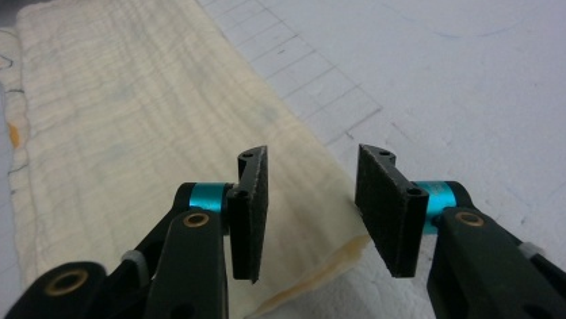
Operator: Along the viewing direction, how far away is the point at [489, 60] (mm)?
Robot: 155 millimetres
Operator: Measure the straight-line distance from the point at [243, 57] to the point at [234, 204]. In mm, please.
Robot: 140 millimetres
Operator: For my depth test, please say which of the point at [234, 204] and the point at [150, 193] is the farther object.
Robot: the point at [150, 193]
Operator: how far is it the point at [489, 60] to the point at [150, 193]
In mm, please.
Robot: 189 millimetres
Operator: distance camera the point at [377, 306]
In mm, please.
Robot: 108 millimetres
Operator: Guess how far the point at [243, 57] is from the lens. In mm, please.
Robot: 187 millimetres
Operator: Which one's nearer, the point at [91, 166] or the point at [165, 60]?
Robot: the point at [91, 166]
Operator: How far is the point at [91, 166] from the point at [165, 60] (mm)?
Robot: 84 millimetres
